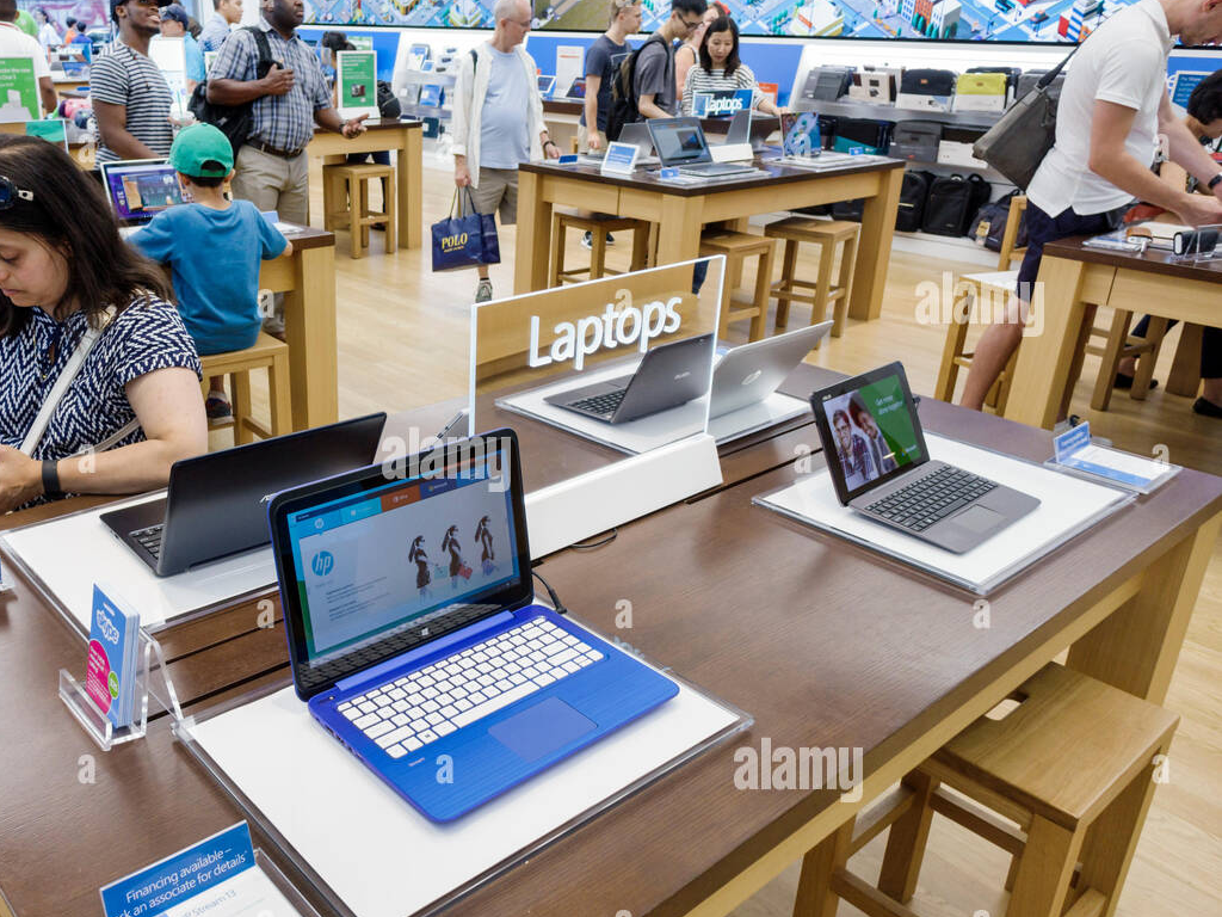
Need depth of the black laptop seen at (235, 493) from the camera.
Roughly 1.56 meters.
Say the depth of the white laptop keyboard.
Roughly 1.38 meters.
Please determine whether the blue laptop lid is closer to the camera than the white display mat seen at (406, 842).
No.
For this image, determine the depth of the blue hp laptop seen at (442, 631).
Roughly 1.45 meters.
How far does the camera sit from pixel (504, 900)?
Roughly 1.16 meters.
